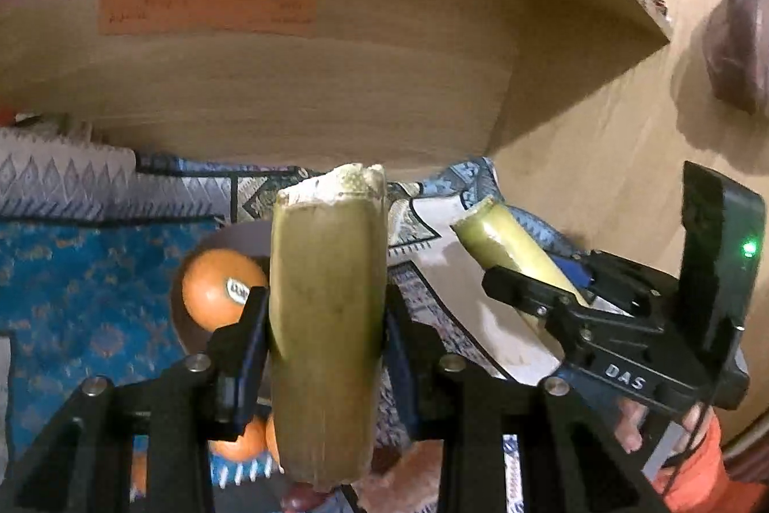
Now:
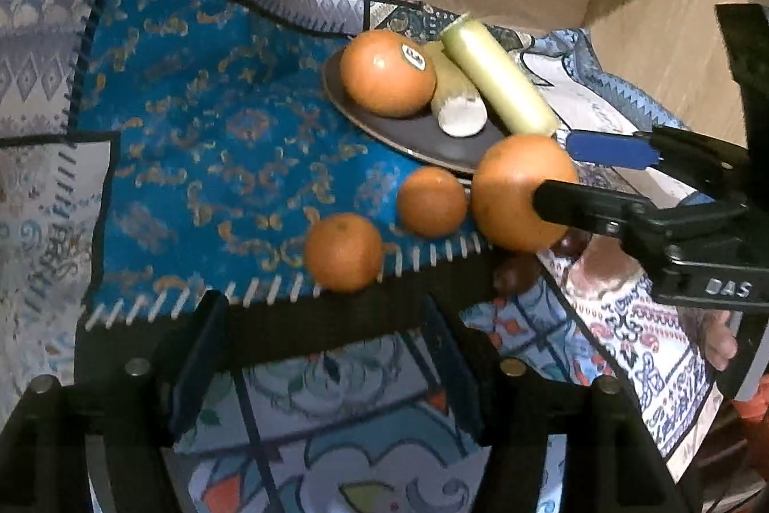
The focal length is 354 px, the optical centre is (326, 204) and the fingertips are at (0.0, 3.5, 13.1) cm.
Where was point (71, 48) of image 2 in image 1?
out of view
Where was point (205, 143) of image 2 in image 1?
[73, 360]
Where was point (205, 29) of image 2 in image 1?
[65, 252]
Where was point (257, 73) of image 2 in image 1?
[119, 277]
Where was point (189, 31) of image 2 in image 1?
[53, 255]
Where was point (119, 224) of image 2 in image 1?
[20, 420]
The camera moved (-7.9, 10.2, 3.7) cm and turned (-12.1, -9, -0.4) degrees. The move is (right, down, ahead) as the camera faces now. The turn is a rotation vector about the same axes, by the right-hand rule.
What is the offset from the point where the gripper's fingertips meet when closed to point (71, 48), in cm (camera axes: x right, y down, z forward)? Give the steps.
Same point in image 1: out of view, so can't triangulate
Estimated depth: about 14.9 cm
Right of the camera: about -14.6 cm
Down from the camera: about -9.0 cm
Offset = (right, down, depth) - fingertips = (-14.6, -9.0, 14.9) - (0.0, 3.5, 13.1) = (-14.6, -12.5, 1.8) cm
Between the fingers? no
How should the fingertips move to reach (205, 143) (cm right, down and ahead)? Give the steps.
Same point in image 1: (73, 360)
Lens distortion: too large to triangulate
Estimated depth: about 20.4 cm
Right of the camera: about -7.3 cm
Down from the camera: about -3.7 cm
Offset = (right, down, depth) - fingertips = (-7.3, -3.7, 20.4) - (0.0, 3.5, 13.1) = (-7.3, -7.2, 7.3) cm
Between the fingers? no
